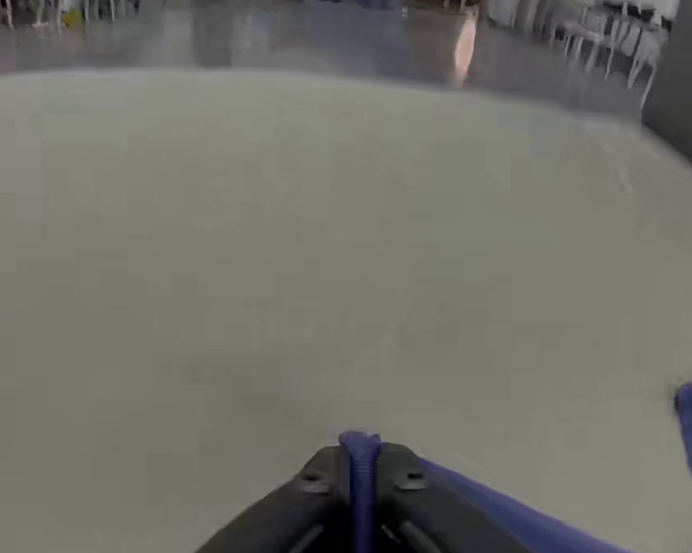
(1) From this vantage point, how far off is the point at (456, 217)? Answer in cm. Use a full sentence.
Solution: The depth of the point at (456, 217) is 66.5 centimeters.
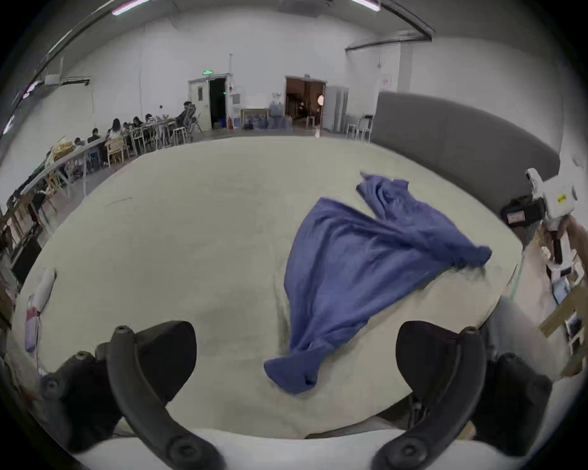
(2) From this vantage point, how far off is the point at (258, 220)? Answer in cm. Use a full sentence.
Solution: The depth of the point at (258, 220) is 35.8 centimeters.
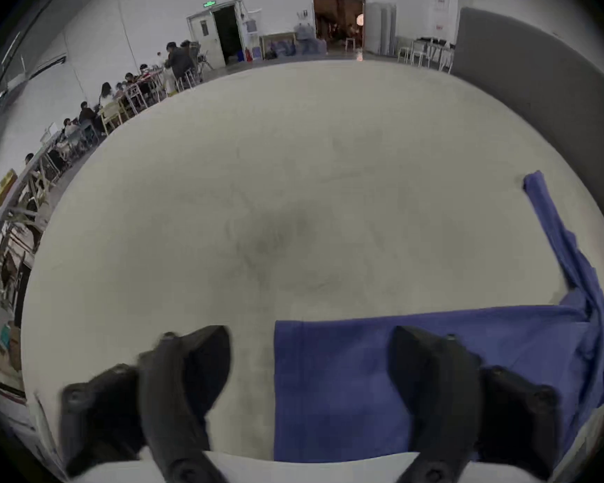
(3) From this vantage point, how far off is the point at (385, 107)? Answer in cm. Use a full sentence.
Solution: The depth of the point at (385, 107) is 35.7 centimeters.
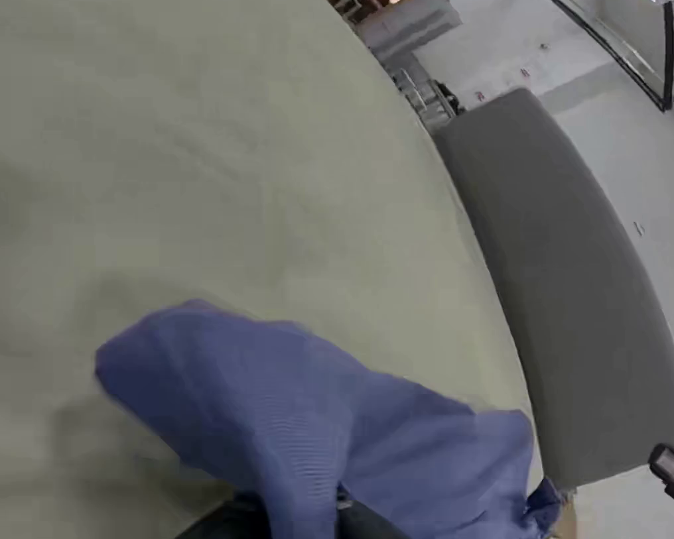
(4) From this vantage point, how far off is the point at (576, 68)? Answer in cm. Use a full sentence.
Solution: The depth of the point at (576, 68) is 639.1 centimeters.
